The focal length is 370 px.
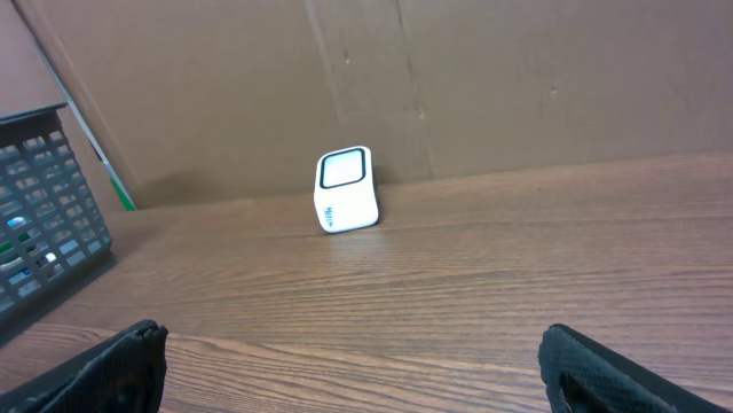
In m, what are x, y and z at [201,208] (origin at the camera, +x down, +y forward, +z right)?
(0.008, 0.833, -0.365)

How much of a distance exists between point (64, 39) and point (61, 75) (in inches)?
3.82

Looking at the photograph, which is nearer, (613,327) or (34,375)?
(613,327)

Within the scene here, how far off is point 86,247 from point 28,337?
0.498 ft

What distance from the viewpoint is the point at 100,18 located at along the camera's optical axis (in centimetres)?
72.8

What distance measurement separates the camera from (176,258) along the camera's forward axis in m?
0.62

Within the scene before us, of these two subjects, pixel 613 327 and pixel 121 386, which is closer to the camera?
pixel 121 386

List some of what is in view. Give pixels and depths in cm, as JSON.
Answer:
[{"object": "scanner", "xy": [345, 189], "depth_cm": 53.4}, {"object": "basket", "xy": [53, 219], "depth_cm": 57.3}]

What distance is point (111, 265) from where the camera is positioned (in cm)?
66.3

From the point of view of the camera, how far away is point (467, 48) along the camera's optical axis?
1.731ft

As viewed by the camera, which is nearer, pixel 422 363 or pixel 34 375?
pixel 422 363

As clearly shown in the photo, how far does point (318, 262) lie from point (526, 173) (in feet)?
1.12

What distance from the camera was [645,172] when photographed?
1.584 feet

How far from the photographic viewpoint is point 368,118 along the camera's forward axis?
0.63 meters

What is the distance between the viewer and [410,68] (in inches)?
22.36

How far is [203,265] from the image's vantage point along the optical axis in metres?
0.57

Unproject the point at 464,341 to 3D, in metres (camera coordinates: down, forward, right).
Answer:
(0.117, 0.318, 0.087)

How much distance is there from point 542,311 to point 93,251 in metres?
0.68
